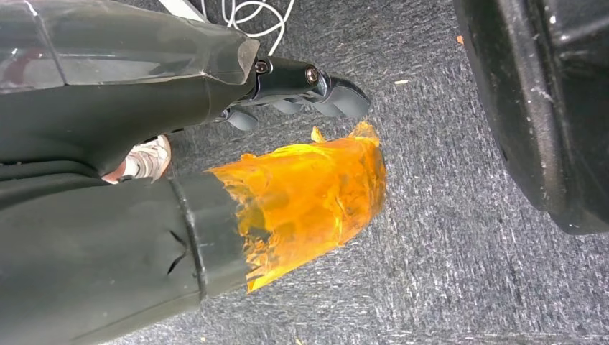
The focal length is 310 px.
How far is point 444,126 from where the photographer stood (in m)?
0.54

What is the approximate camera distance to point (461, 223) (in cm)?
53.5

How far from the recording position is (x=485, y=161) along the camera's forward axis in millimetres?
512

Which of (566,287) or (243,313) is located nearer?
(566,287)

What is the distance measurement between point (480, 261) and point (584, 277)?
13.3 centimetres

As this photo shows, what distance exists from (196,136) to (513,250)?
75.1 centimetres

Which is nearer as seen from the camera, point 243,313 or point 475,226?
point 475,226

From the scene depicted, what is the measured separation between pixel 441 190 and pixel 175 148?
0.70 meters

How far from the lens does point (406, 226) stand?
584mm

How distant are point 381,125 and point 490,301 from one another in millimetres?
357

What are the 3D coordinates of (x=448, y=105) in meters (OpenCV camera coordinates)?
(0.251, -0.114, 0.538)

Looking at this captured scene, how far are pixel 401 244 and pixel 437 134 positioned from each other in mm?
216

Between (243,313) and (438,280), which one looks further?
(243,313)

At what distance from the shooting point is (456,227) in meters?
0.54

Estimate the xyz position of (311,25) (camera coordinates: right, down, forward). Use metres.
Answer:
(0.014, -0.306, 0.653)

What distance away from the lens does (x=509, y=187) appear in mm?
496

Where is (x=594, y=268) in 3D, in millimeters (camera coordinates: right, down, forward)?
(417, 141, 442)

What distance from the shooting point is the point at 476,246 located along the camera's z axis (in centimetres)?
52.3

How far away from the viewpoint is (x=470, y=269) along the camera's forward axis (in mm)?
529

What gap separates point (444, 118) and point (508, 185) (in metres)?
0.15

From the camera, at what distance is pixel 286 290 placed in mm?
737
